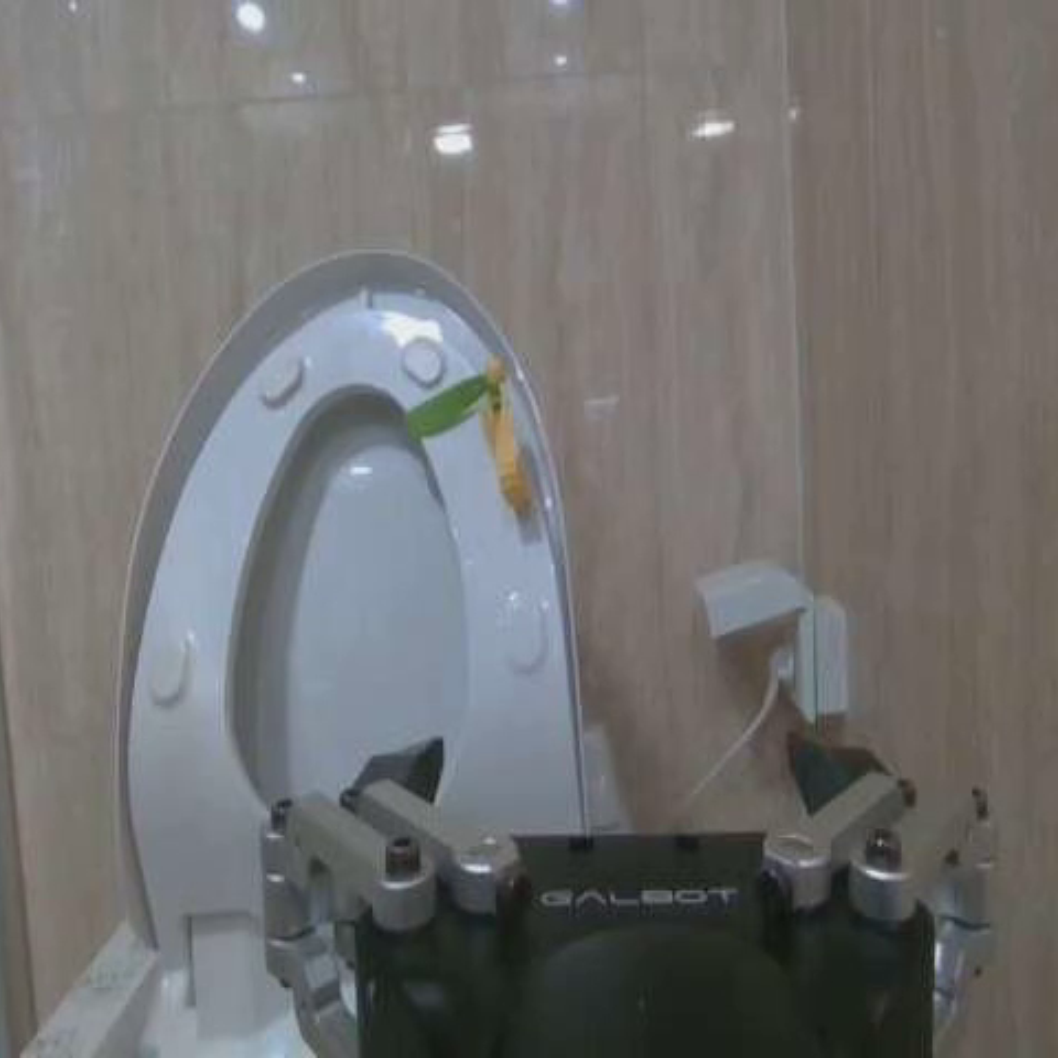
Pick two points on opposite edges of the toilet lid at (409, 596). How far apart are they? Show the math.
Real size ≈ 37.2 cm
Edge pixels: (123, 615), (568, 586)
Apparent size = √((568 − 123)² + (615 − 586)²) = 446 px
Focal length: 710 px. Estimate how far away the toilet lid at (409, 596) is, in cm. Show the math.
Depth = focal length × real size ÷ apparent size = 710 × 37.2 ÷ 446 = 59.2 cm
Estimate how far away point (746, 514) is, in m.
0.951
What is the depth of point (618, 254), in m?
0.926
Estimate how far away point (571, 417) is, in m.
0.941
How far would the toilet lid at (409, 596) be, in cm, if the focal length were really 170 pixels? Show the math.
Depth = focal length × real size ÷ apparent size = 170 × 37.2 ÷ 446 = 14.2 cm
